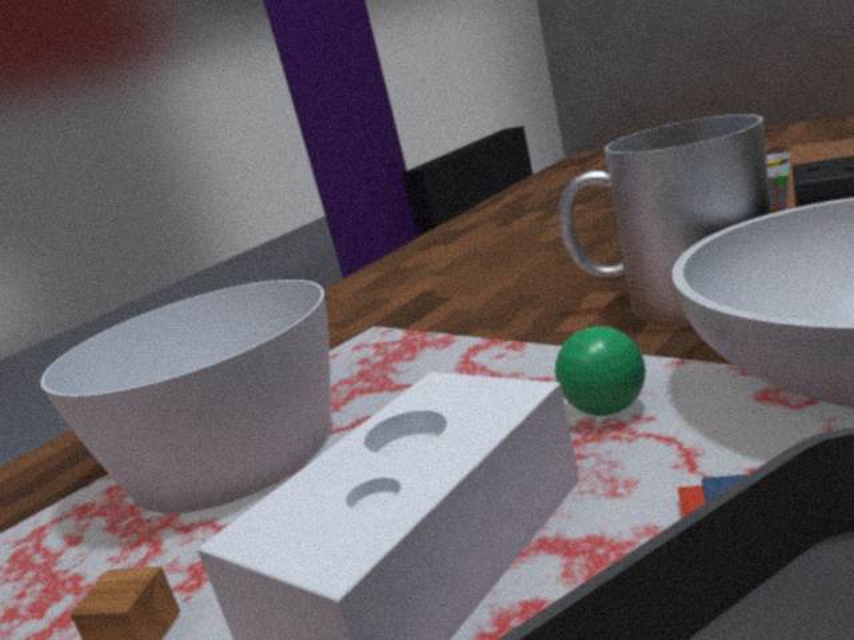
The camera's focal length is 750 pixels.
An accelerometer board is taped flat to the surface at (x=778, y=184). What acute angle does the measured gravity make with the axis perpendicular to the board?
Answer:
89°
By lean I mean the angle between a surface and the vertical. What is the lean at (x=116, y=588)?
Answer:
90°
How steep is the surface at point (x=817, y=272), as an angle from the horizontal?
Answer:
48°
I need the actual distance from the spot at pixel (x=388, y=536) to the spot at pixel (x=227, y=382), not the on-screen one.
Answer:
5.6 in
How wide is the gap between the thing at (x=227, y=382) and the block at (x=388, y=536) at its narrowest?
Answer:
2.6 in
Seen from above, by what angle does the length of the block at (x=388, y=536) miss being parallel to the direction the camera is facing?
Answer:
42°
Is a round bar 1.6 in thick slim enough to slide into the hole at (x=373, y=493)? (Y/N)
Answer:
N
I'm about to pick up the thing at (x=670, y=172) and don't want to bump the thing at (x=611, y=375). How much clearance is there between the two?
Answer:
3.2 in
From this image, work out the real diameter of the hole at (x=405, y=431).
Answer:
1.3 in
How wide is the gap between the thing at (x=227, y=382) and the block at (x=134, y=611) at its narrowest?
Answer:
2.5 in
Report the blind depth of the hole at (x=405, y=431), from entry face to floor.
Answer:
0.4 in
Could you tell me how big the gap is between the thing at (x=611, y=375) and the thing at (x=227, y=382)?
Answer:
4.7 in
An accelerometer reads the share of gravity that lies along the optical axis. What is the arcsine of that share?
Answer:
19°
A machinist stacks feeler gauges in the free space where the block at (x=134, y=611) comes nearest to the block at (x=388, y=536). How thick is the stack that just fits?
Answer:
1.5 in
